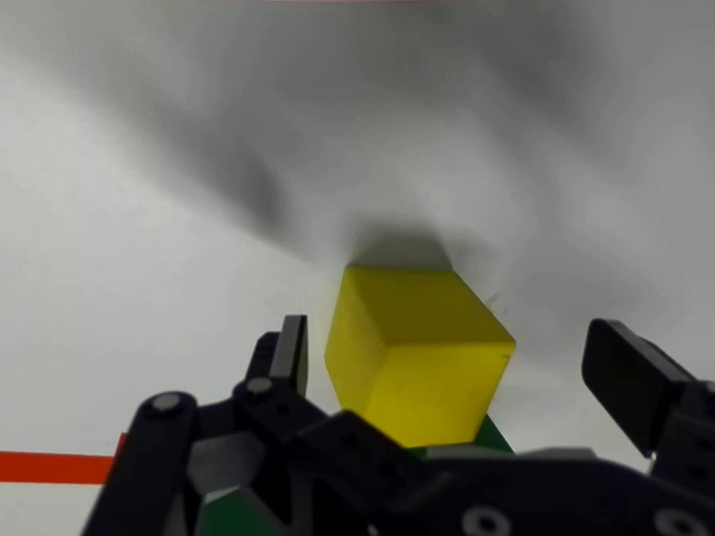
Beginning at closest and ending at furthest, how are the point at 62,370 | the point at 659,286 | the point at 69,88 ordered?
the point at 69,88
the point at 62,370
the point at 659,286

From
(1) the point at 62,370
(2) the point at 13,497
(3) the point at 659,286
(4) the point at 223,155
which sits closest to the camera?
(4) the point at 223,155

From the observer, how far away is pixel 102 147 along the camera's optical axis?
6.02 inches

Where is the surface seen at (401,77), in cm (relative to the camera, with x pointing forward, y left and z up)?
(17.0, -1.5, 6.3)

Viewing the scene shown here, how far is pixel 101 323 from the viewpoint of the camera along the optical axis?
18.2 centimetres

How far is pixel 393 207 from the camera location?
7.64 inches

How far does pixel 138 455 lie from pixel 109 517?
15 mm

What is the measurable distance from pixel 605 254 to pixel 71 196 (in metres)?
0.221

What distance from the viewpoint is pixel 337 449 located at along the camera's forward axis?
0.088 meters

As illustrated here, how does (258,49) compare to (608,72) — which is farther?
(608,72)

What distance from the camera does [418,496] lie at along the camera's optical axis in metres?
0.076

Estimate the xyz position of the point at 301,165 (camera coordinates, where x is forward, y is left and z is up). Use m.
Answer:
(0.175, 0.019, 0.035)

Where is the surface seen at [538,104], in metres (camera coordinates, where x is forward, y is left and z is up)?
(0.190, -0.067, 0.060)

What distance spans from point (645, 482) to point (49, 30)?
169mm

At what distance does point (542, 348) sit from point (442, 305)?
0.100 m

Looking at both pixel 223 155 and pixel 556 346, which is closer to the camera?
pixel 223 155

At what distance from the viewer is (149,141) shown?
15.6 centimetres

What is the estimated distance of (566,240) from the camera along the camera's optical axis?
0.228 meters

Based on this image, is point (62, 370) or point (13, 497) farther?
point (13, 497)

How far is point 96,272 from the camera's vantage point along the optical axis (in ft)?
0.564

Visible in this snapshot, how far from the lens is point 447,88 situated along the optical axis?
0.176 m

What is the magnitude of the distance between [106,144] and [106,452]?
13.4cm

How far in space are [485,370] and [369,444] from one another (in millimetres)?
99
